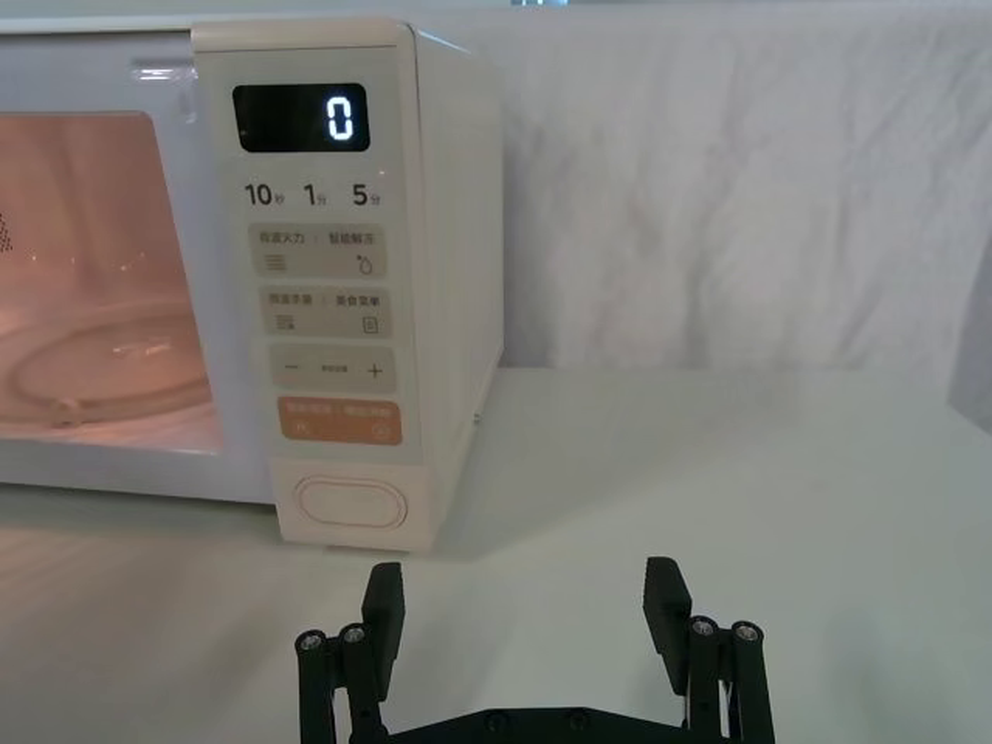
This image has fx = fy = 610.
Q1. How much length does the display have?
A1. Looks like 2.0 in.

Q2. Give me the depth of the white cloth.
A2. 22.2 in, roughly.

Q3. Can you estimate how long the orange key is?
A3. Roughly 2.3 in at its longest.

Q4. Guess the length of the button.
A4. 2.2 in, roughly.

